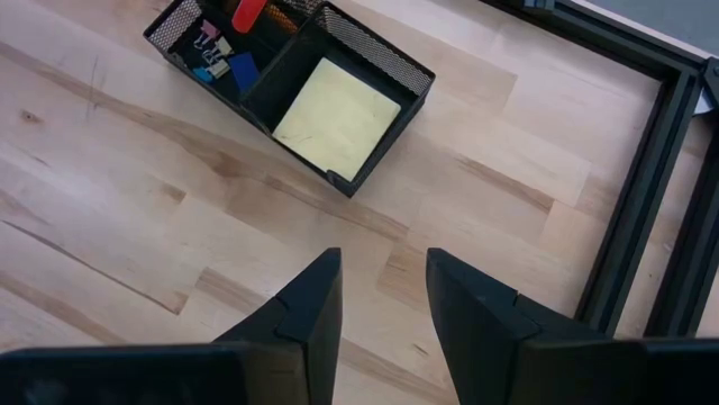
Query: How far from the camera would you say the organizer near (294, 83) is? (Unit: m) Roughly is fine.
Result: 0.30
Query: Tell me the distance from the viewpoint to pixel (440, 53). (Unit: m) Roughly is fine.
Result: 0.32
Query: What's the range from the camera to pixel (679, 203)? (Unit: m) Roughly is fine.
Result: 0.30
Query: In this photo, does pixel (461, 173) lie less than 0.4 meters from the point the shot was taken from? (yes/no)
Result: Yes
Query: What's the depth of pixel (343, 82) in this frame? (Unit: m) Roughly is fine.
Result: 0.31
